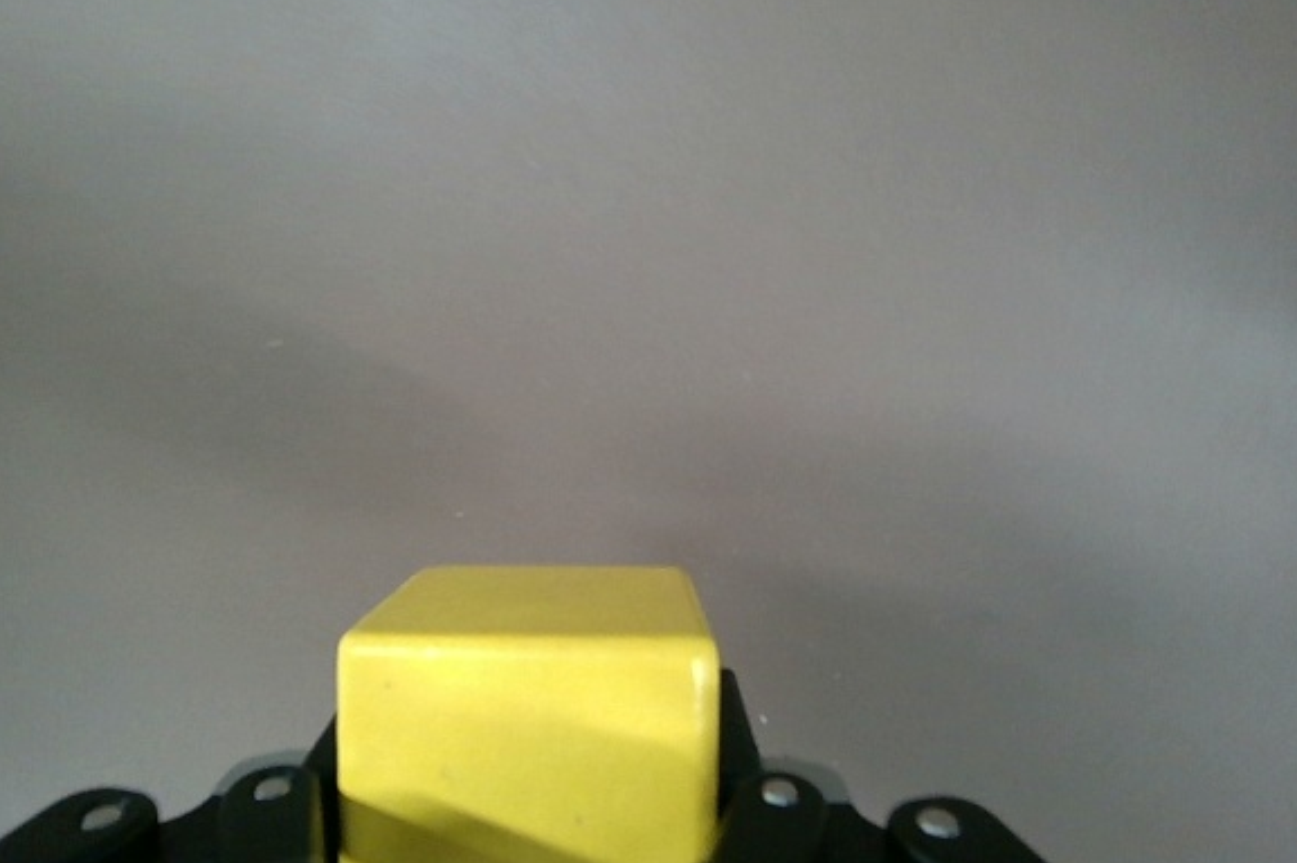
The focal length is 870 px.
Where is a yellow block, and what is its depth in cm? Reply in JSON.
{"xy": [529, 709], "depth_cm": 11.3}
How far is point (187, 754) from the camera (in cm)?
35.3
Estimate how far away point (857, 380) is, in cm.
29.4
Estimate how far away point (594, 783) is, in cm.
11.3
